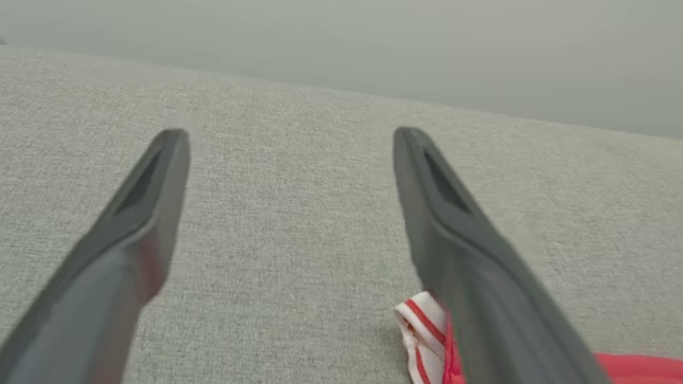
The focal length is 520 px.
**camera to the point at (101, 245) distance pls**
0.074 metres

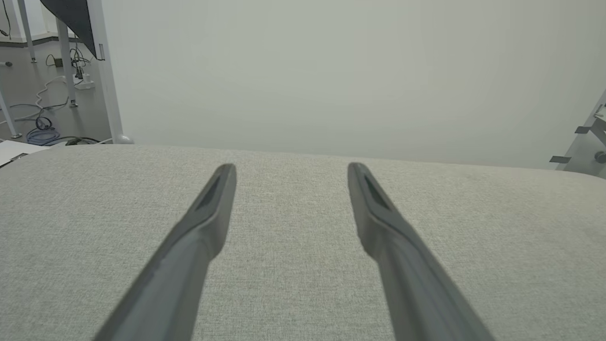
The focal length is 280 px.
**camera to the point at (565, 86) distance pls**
0.692 metres

